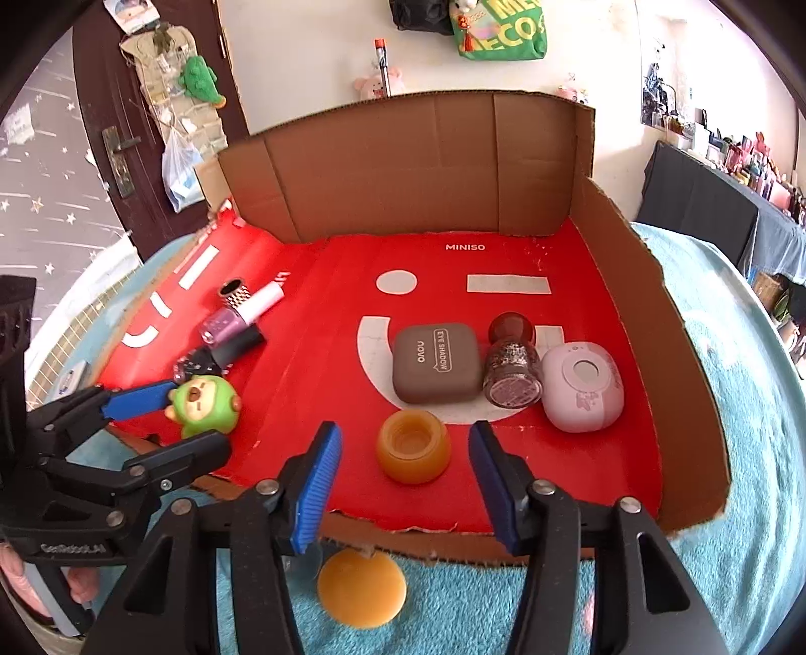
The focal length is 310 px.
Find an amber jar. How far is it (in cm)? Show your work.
Pixel: (413, 446)
Endpoints: (375, 447), (451, 447)
Span in the image = 451 - 375 = 76 px
Actual span: about 3.5 cm
Distance from the camera = focal length * actual span / span in the image = 310 * 3.5 / 76 = 14.3 cm
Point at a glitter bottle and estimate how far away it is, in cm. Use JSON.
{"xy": [512, 366], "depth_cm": 14.4}
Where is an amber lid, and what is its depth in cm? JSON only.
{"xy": [361, 587], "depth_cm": 9.7}
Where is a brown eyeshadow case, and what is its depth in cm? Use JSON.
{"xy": [436, 363], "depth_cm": 16.1}
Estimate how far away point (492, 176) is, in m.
0.228
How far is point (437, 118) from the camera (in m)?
0.198
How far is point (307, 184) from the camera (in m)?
0.262
